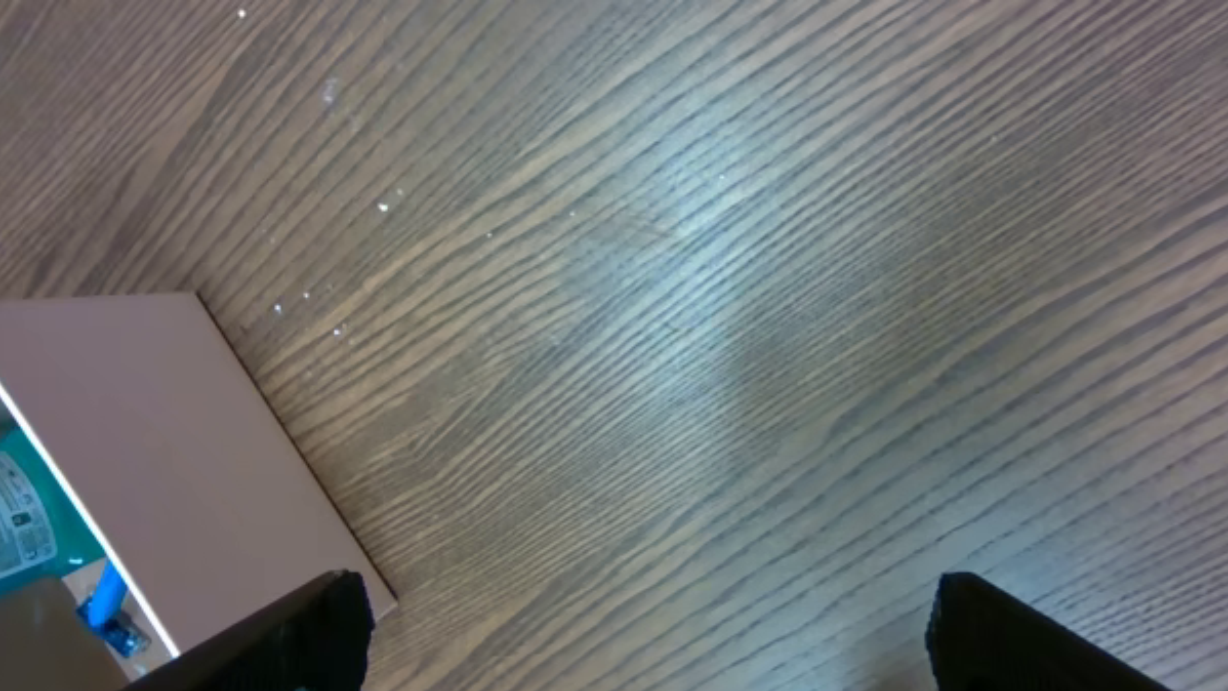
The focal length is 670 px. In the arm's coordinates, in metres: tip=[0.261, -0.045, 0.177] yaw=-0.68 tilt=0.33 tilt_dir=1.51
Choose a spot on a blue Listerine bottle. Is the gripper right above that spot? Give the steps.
Blue Listerine bottle: at (42, 540)
Spot straight below the gripper: (730, 380)
Gap right in the image: about -0.314 m
Gap up in the image: about -0.083 m
Image right, in the arm's axes = (cos(yaw), sin(yaw)) = (cos(-0.68), sin(-0.68)) = (0.778, -0.629)
Image up, in the arm's axes = (-sin(yaw), cos(yaw)) = (0.629, 0.778)
Move = gap right * image right + gap up * image up = -0.314 * (0.778, -0.629) + (-0.083) * (0.629, 0.778) = (-0.296, 0.133) m
Goal = tip + move = (0.261, -0.045) + (-0.296, 0.133) = (-0.035, 0.088) m
Length of the move = sqrt((-0.296)^2 + 0.133^2) = 0.325 m
Lined up (within 0.02 m)? 0.325 >= 0.02, so no
